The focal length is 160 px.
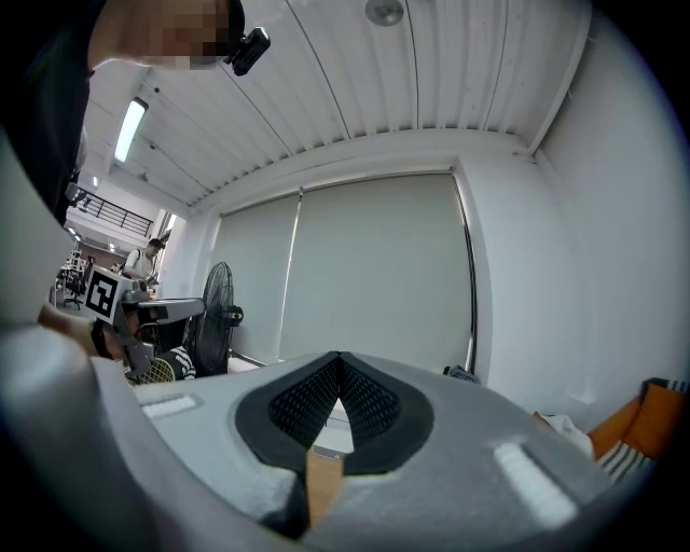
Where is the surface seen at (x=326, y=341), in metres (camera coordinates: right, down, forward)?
(-0.139, 0.580, 1.354)

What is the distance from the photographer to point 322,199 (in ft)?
5.39

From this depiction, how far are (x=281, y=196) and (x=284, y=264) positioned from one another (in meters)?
0.90

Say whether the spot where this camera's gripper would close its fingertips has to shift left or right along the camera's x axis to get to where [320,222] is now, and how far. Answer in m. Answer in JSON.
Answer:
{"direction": "left", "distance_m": 0.209}

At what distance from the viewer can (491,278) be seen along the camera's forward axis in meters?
0.87

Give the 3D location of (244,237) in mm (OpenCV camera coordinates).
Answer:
(-1277, -483, 1913)

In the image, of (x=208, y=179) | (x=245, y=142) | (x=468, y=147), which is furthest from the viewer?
(x=208, y=179)

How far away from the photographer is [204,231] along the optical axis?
6.639 feet

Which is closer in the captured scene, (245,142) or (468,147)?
(468,147)

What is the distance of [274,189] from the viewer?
1768 mm

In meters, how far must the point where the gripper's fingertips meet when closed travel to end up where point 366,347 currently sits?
1.28

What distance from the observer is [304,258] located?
1.57 meters

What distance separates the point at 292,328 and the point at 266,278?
1.984 ft

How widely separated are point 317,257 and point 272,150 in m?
1.36

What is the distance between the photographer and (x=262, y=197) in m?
1.90

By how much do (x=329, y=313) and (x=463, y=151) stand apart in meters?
1.93

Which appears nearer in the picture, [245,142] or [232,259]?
[245,142]

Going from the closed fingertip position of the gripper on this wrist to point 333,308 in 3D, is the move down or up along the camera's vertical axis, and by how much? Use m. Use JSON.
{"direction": "down", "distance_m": 0.244}

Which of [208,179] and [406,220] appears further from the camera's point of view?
[208,179]

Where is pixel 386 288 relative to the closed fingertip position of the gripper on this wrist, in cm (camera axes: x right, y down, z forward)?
(36.8, 5.9, 118.8)

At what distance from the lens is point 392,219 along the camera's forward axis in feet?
4.54

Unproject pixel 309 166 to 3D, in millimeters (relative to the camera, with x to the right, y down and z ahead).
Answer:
(-340, -1145, 1523)

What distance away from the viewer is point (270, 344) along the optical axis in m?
1.49

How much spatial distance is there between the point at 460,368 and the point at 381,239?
4.042 feet

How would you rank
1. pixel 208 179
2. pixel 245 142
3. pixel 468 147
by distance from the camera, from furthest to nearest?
pixel 208 179 → pixel 245 142 → pixel 468 147

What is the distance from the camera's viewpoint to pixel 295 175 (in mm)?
1589

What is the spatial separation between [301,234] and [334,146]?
1.00m
